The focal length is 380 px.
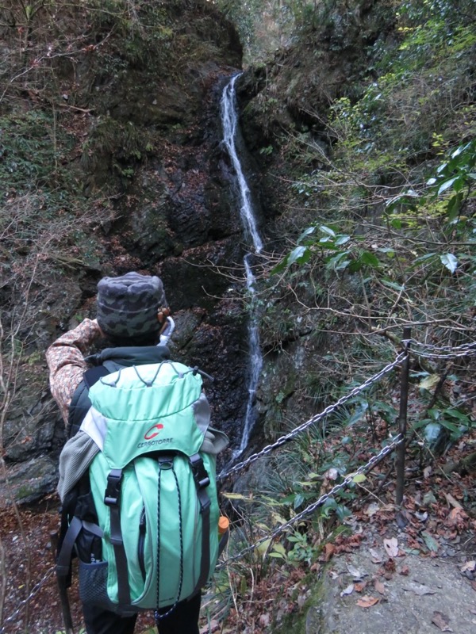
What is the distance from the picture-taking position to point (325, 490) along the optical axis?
2615mm

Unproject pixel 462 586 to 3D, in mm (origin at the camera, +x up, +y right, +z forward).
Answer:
(-1300, 1082, 1851)

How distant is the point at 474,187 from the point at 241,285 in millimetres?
6692

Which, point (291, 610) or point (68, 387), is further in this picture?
point (291, 610)

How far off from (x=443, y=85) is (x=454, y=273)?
2.97 m

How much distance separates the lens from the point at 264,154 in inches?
389

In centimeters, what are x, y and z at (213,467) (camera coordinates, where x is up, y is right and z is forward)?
(-54, -9, 137)

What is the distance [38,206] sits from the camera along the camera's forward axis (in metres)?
7.10

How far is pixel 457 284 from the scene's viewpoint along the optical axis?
12.4ft

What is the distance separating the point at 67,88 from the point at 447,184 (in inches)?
365

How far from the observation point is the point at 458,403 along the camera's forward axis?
7.96 feet

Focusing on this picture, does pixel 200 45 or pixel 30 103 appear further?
pixel 200 45

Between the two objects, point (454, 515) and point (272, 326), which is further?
point (272, 326)

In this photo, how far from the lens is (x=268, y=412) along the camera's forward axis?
7.27 metres

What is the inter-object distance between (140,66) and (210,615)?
10848 millimetres

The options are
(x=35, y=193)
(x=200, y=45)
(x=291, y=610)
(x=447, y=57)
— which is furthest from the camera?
(x=200, y=45)

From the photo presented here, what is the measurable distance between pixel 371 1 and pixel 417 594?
9.80m

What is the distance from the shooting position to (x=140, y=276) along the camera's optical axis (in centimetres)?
149

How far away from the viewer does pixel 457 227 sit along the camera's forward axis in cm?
233

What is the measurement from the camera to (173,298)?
28.7 feet

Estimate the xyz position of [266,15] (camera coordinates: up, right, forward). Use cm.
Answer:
(1154, 111, 1466)

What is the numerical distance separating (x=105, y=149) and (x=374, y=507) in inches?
346

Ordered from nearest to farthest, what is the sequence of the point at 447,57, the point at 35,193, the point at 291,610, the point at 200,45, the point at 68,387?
the point at 68,387, the point at 291,610, the point at 447,57, the point at 35,193, the point at 200,45
